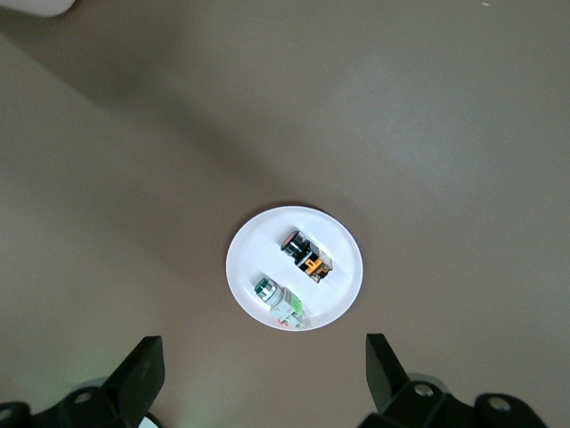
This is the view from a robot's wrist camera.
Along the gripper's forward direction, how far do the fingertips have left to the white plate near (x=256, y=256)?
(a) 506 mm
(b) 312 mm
b
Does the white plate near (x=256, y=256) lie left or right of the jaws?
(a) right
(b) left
b
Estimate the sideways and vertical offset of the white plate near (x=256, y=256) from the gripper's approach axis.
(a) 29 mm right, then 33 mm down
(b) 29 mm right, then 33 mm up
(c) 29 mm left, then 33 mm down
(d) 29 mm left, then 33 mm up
c
